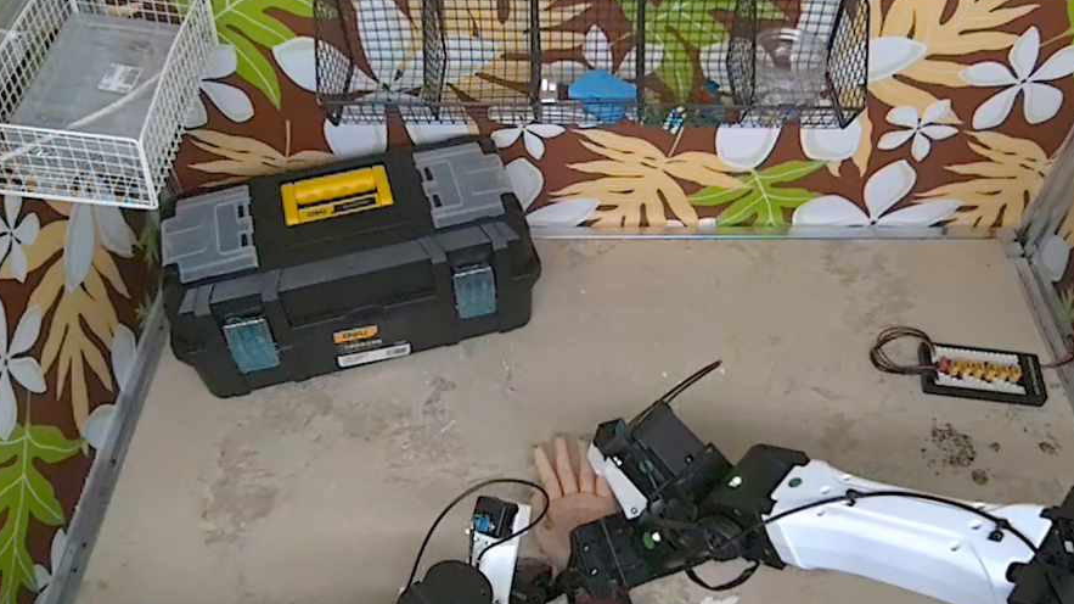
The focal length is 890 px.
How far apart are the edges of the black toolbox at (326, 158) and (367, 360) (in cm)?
24.3
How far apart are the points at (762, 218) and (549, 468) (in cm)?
52.0
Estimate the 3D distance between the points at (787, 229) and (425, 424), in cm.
59.1
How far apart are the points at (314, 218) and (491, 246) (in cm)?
20.3
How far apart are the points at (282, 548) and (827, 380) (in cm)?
65.8
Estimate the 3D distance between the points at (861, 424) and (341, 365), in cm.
62.1
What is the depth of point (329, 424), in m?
1.043
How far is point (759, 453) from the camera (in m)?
0.671
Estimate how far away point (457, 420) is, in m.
1.047
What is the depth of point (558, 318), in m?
1.151
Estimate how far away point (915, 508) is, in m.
0.557
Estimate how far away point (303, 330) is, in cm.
98.5
